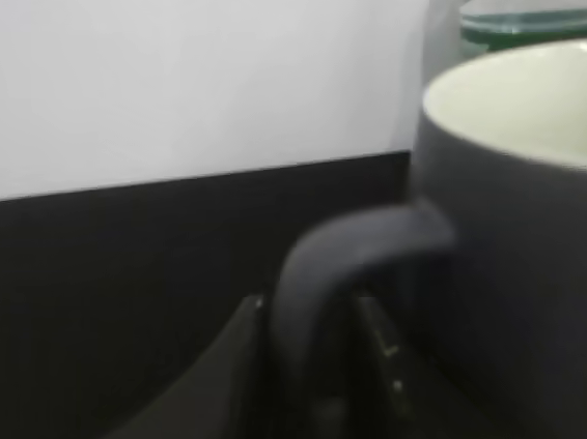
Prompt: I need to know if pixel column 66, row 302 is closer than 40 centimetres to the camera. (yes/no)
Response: yes

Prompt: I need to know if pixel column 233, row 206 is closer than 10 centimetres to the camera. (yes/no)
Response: no

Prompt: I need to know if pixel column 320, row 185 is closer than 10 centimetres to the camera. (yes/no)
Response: no

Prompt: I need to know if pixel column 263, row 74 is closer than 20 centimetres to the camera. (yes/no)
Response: no

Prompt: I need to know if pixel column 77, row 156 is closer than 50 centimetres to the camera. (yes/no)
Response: yes

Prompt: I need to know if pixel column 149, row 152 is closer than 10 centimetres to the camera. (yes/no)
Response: no

